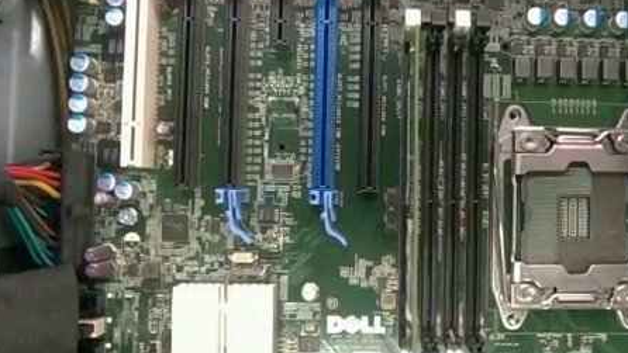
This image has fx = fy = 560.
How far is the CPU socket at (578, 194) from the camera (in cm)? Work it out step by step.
Physical size ≈ 8.4 cm
Opposite edges: (578, 128), (578, 308)
Size in pixels = 308 − 128 = 180 px
Distance from the camera = focal length × physical size ÷ size in pixels = 560 × 8.4 ÷ 180 = 26.1 cm
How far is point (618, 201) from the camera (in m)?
0.260
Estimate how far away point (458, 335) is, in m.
0.254
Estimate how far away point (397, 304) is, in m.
0.256
